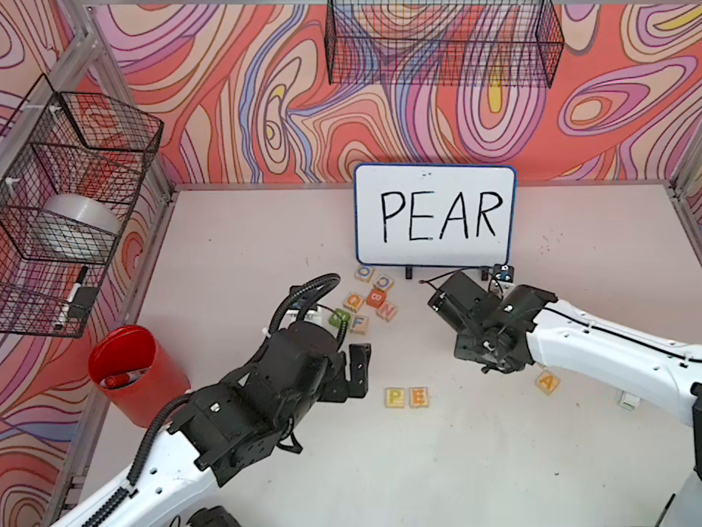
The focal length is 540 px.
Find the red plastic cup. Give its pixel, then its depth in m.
(123, 359), 0.818 m
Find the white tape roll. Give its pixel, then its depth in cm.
(71, 225), 70.7 cm
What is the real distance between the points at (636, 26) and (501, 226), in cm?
43.9
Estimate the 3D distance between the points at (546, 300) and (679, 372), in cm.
16.0
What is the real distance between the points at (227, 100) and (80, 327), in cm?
56.7
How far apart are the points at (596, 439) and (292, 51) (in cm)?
86.1
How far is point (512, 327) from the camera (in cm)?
59.9
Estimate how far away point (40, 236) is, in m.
0.730
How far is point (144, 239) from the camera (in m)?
1.183
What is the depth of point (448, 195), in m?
1.006
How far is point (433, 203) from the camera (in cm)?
100.6
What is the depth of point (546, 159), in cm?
122.0
